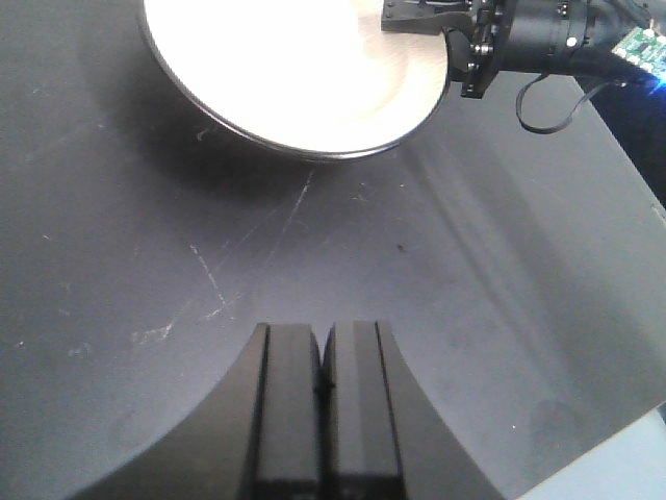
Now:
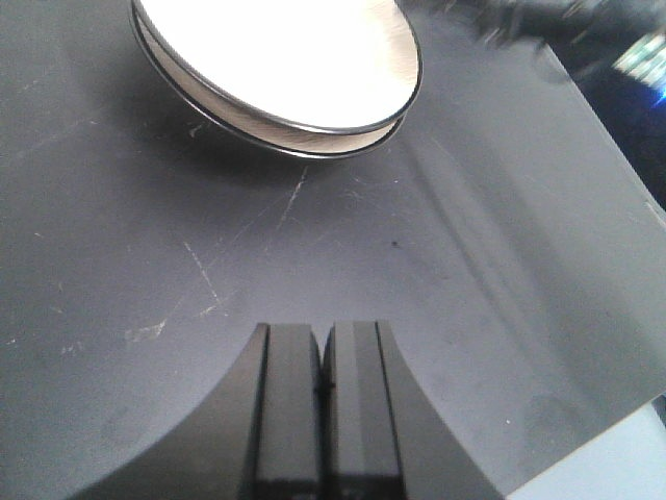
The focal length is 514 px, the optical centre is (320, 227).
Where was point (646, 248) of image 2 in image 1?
[652, 253]
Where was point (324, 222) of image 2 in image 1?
[329, 225]
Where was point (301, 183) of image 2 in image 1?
[306, 187]
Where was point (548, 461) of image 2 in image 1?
[554, 467]
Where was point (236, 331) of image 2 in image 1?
[242, 334]
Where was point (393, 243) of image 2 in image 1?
[399, 247]
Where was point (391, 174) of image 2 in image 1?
[397, 178]
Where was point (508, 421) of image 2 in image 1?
[514, 426]
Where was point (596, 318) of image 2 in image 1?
[602, 323]
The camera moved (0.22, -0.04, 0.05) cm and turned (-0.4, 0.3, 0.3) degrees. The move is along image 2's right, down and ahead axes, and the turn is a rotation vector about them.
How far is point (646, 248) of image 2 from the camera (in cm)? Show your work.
Same point in image 1: (652, 253)
Lens distortion: small
Corrected for the turn = (652, 253) rotated by (0.4, -0.3, -0.3) degrees = (648, 248)
Disparity in x = 648 - 646 = 2 px, too small to triangulate
Depth ≈ 55.3 cm
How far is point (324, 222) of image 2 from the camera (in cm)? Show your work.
Same point in image 1: (329, 225)
Lens distortion: small
Corrected for the turn = (329, 225) rotated by (0.4, -0.3, -0.3) degrees = (326, 221)
Disparity in x = 326 - 324 = 2 px, too small to triangulate
Depth ≈ 39.3 cm
